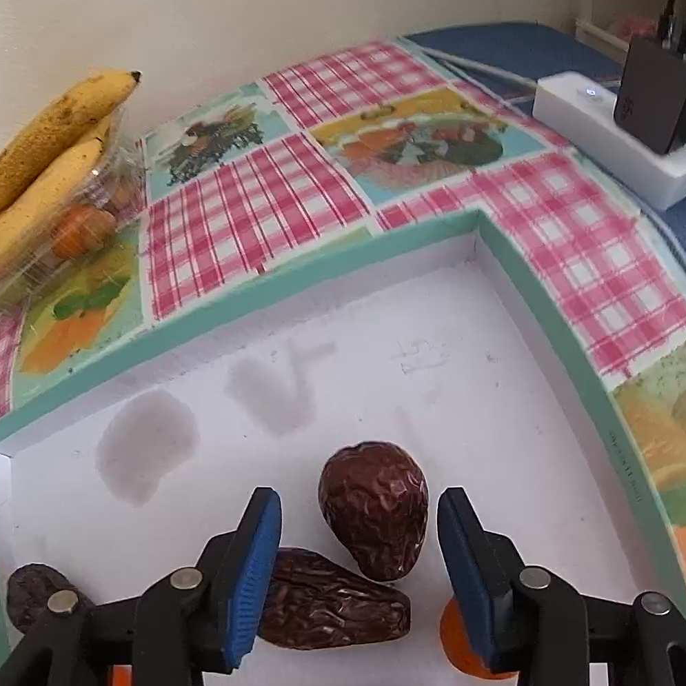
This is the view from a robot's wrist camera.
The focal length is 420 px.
### If I poke the power strip at x=573, y=105 on its left side, will it slide toward the centre of the photo?
no

### Judging sizes from this photo as if everything were the same distance away, would you overestimate or underestimate the size of the power strip at x=573, y=105 relative to the dark wrinkled date at x=371, y=484?
underestimate

### If the dark wrinkled date at x=371, y=484 tows the power strip at x=573, y=105 behind it, which way is the pair heading in the image, right or left?
left

### Of the power strip at x=573, y=105 and the dark wrinkled date at x=371, y=484, is the dark wrinkled date at x=371, y=484 the one that isn't nearer the camera?
no

